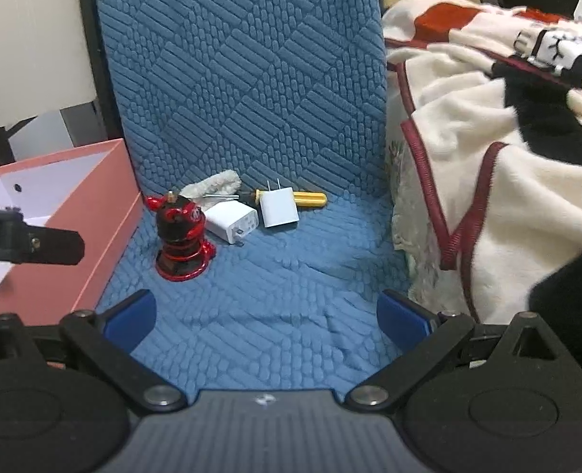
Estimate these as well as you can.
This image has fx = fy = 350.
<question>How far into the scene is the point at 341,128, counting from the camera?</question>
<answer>The depth is 420 millimetres.</answer>
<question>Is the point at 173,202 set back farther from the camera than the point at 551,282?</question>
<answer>yes</answer>
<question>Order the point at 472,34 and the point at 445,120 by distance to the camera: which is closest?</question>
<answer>The point at 445,120 is nearer the lens.</answer>
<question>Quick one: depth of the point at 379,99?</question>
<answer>It's roughly 392 millimetres from the lens.</answer>
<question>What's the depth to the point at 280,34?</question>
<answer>It's about 359 millimetres away.</answer>
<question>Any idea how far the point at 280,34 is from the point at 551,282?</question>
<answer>The distance is about 368 millimetres.</answer>
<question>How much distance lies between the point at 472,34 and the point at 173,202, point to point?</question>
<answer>Somewhere around 405 millimetres.</answer>
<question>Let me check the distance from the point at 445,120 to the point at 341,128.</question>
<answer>I get 186 millimetres.</answer>
